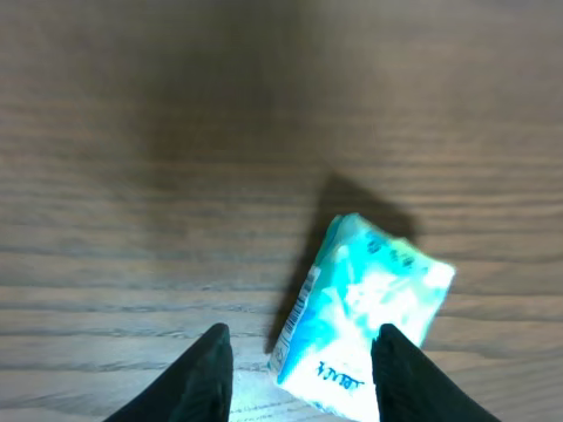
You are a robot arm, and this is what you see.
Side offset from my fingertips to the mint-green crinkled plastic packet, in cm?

3.1 to the right

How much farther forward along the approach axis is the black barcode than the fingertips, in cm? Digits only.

5.1

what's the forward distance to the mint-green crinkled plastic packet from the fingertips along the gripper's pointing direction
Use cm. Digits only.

5.3

